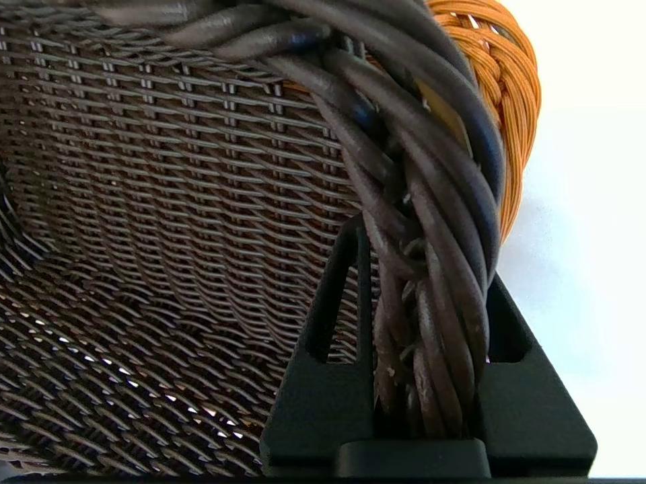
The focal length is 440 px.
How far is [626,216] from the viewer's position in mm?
205

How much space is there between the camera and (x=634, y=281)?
0.210 meters

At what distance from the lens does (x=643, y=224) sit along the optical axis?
0.663 ft

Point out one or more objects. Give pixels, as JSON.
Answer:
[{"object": "orange braid", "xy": [507, 81]}]

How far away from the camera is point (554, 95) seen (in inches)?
8.08
